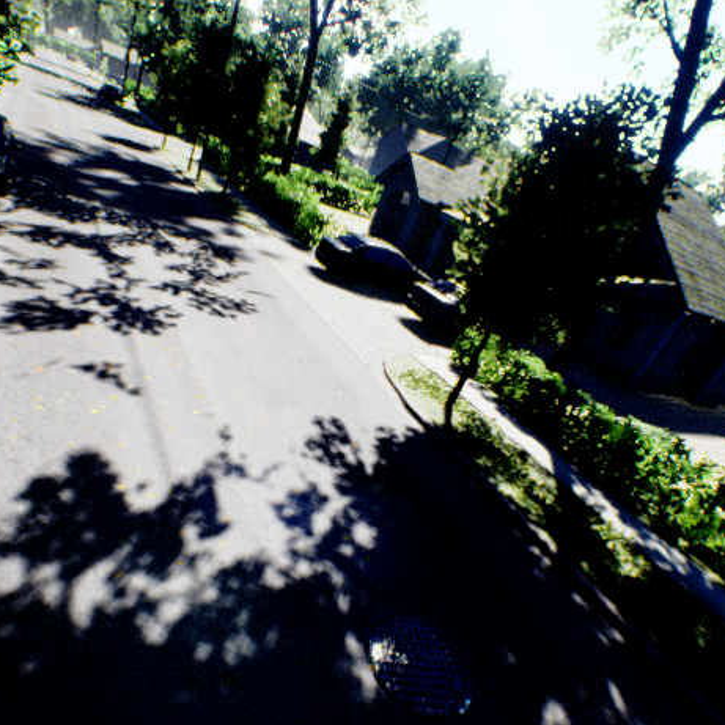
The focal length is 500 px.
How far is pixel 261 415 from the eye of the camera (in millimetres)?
7966

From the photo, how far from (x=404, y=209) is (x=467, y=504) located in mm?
26591

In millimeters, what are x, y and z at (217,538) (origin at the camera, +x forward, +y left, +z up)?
(5247, 1587, -1932)

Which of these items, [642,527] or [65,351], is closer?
[65,351]

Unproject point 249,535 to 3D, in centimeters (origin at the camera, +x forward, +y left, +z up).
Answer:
(548, 129, -197)

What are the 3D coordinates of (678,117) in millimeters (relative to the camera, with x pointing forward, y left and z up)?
(11654, -6570, 5087)

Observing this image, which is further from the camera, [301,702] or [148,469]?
[148,469]

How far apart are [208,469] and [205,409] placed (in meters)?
1.46

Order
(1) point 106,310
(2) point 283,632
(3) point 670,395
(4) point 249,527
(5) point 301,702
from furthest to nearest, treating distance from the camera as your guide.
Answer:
(3) point 670,395 > (1) point 106,310 > (4) point 249,527 > (2) point 283,632 > (5) point 301,702

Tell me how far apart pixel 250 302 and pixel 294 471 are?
22.2ft

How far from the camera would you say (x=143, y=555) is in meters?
4.66

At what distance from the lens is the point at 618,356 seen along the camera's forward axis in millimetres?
21186

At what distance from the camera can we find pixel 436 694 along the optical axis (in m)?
4.62

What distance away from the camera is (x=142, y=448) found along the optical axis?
6.07 meters

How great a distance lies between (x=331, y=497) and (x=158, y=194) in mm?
18135

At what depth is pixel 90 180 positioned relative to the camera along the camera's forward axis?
18.3 metres

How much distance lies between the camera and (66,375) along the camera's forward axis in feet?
22.6

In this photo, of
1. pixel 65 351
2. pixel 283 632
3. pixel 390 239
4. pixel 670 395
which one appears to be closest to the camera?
pixel 283 632

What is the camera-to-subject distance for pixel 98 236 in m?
12.9

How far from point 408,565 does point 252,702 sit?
2726mm

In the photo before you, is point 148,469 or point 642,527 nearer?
point 148,469

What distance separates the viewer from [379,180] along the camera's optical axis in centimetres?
3310

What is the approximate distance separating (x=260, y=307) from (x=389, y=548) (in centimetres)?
796
